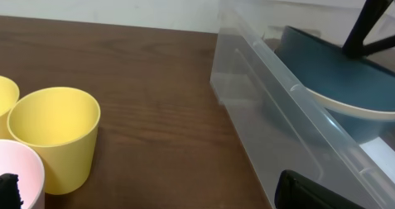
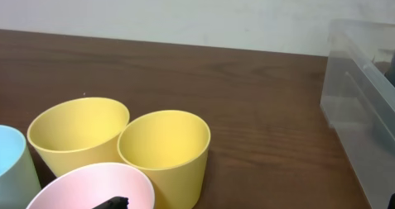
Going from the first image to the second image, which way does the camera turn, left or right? left
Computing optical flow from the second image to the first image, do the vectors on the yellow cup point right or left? left
